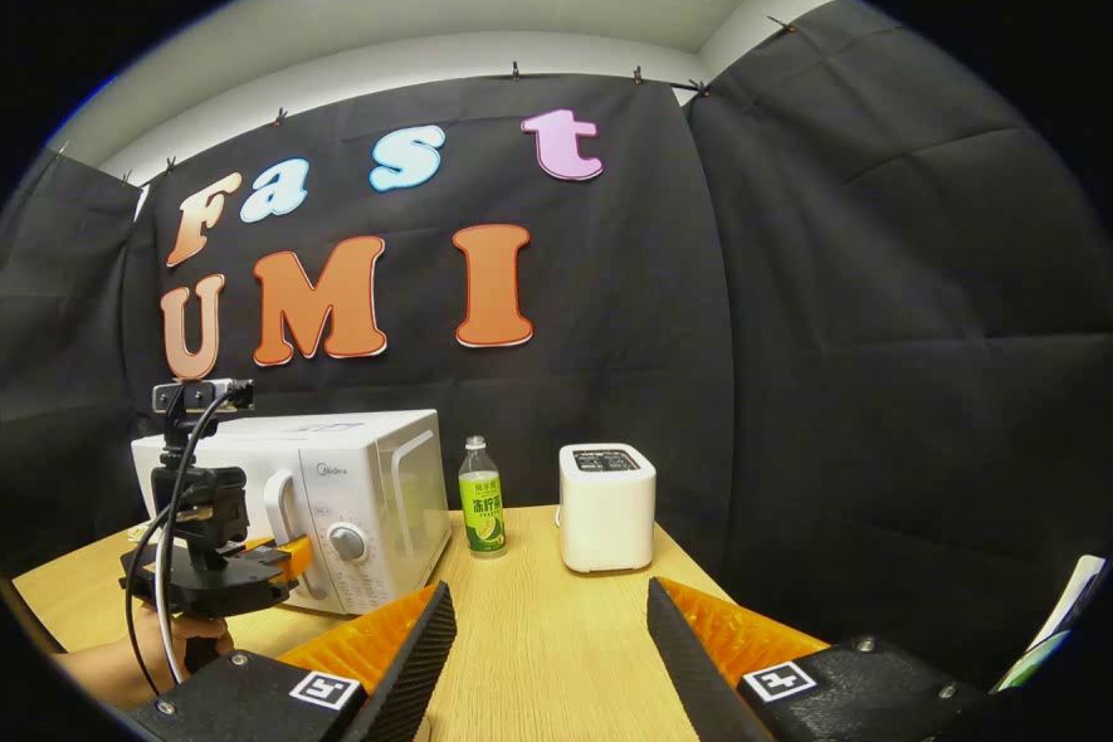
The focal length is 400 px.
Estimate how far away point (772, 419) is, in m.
0.74
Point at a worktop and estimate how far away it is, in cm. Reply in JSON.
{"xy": [552, 649], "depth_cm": 33.6}
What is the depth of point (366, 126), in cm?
74.0
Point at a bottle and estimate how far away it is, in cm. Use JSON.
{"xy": [481, 514], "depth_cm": 55.6}
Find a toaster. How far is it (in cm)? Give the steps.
Location: (605, 508)
Edge pixels: (559, 508), (654, 508)
Apparent span = 654 - 559 = 95 px
Physical span ≈ 12.0 cm
Distance from the camera = focal length * physical span / apparent span = 400 * 12.0 / 95 = 50.5 cm
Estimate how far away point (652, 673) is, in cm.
28.0
